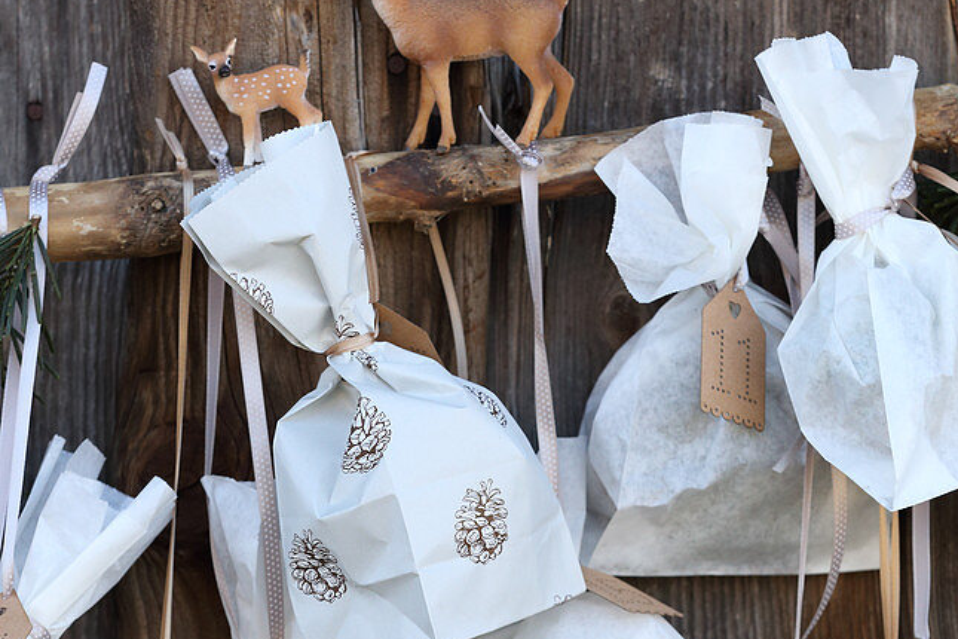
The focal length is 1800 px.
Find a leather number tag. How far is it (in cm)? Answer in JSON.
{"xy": [732, 358], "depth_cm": 69.2}
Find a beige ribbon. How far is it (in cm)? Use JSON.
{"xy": [168, 569], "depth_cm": 72.5}
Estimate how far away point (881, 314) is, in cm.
65.7
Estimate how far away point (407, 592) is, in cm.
64.7
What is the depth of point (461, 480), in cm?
65.1
